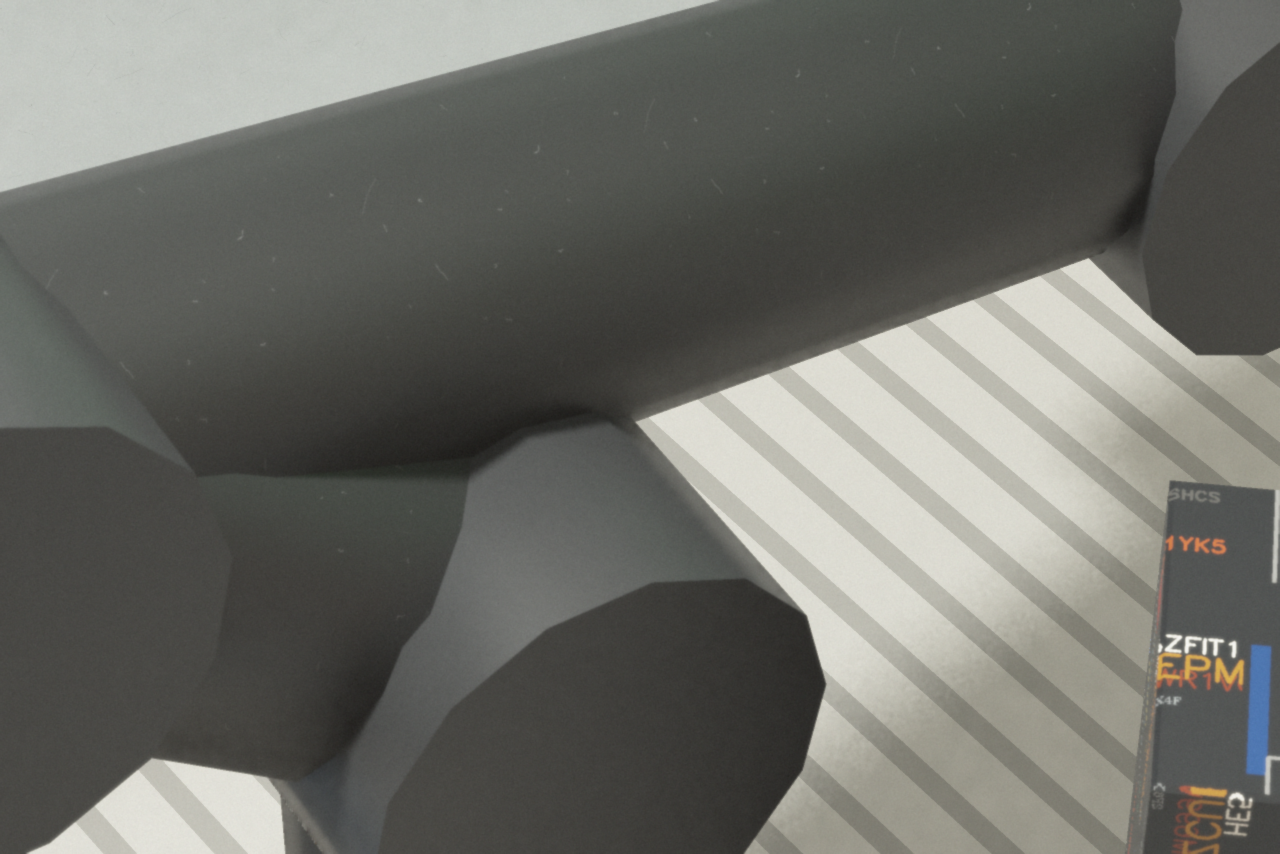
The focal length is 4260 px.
How far off is point 338,463 from whoever took this picture?
A: 272cm
B: 127cm
C: 59cm
C
How far does the camera sit from point 1262,315?
A: 221cm
B: 379cm
C: 129cm
D: 75cm
D
In this image, which is closer: point 1181,341 or point 249,187?
A: point 1181,341
B: point 249,187
B
quick q: point 1207,345 farther from cam than point 838,469?
A: Yes
B: No
B
Can you tell how far point 666,591 is from the camera?
A: 95cm
B: 60cm
B
For the log: distance between point 249,187 and point 1207,345?
A: 22cm
B: 15cm
A
